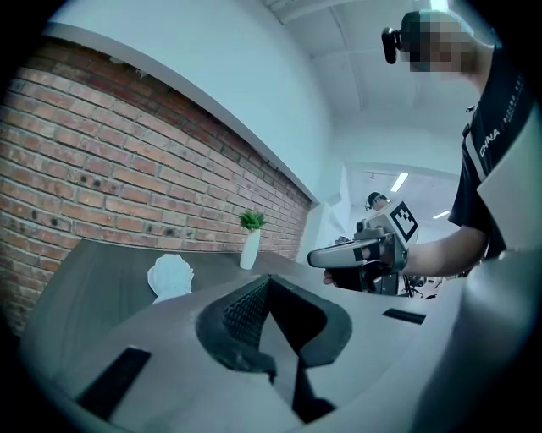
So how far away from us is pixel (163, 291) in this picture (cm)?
Pixel (163, 291) sits about 20 centimetres away.
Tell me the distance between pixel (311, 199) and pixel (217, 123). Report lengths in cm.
They're about 133 centimetres apart.
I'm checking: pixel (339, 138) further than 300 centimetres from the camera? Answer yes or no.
no
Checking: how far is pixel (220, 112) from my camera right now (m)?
Somewhere near 0.47 metres.
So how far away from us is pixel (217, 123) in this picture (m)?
I'd say 0.56 metres.
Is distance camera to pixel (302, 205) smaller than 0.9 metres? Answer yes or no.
no
